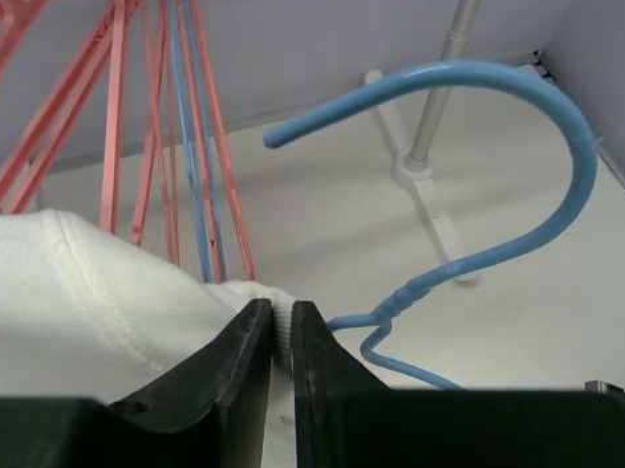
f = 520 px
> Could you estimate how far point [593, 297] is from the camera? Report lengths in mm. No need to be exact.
694 mm.
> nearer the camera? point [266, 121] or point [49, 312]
Point [49, 312].
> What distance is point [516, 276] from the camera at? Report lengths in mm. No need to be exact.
701 mm.
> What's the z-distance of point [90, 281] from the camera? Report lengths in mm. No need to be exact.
160 mm.
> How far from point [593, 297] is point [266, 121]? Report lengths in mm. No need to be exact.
528 mm.
